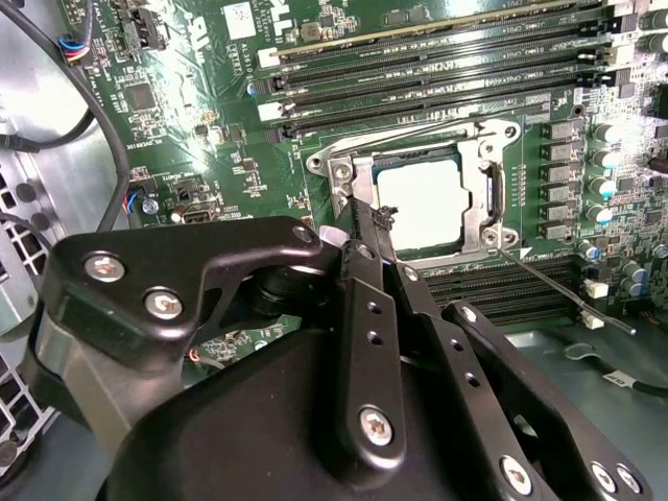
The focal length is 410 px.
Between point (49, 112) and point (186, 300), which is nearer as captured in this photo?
point (186, 300)

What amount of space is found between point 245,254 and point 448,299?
0.539 feet

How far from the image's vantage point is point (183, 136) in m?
0.197

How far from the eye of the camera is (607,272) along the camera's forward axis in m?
0.208

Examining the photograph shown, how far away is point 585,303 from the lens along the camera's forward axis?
0.714ft

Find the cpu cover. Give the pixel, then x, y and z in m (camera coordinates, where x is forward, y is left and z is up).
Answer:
(487, 182), at (0.200, -0.076, 0.032)

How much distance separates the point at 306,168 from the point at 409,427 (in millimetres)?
150

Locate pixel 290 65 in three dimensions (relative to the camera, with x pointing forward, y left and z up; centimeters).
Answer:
(18.2, 1.8, 8.1)

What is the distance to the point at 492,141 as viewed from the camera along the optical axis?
0.194 metres

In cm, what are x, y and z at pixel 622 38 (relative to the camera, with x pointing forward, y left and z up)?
(17.2, -12.2, 8.8)

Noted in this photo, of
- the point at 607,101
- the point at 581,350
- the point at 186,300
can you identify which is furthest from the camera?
the point at 581,350

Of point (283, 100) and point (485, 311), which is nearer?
point (283, 100)

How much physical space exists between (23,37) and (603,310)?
0.318 metres

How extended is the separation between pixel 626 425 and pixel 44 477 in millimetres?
284

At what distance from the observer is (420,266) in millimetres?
224

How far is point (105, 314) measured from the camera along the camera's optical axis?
6.5 cm

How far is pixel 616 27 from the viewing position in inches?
6.64

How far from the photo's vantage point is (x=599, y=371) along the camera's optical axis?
21.4cm
